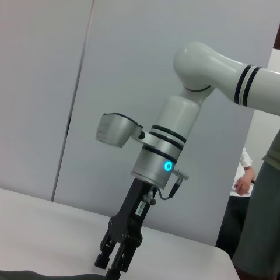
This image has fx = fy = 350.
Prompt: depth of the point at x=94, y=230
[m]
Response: 0.70 m.

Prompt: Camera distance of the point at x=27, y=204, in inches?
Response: 30 in.

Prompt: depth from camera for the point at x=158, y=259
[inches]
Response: 26 in.

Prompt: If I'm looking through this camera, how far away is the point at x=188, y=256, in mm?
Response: 699 mm.

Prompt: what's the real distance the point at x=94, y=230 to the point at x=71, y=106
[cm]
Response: 27 cm.

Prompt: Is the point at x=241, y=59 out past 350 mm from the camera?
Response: Yes.

